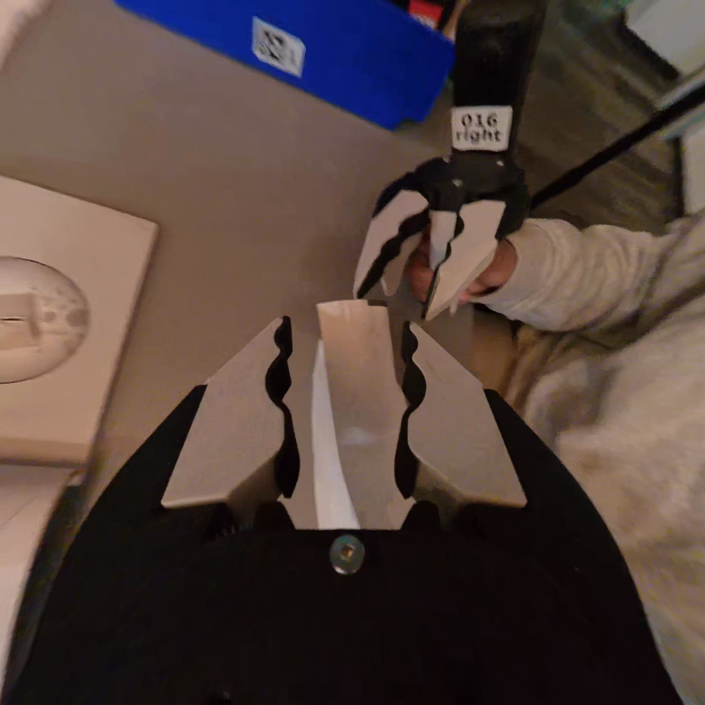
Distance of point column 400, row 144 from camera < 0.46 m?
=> Yes
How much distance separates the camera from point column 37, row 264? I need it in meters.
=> 0.205 m
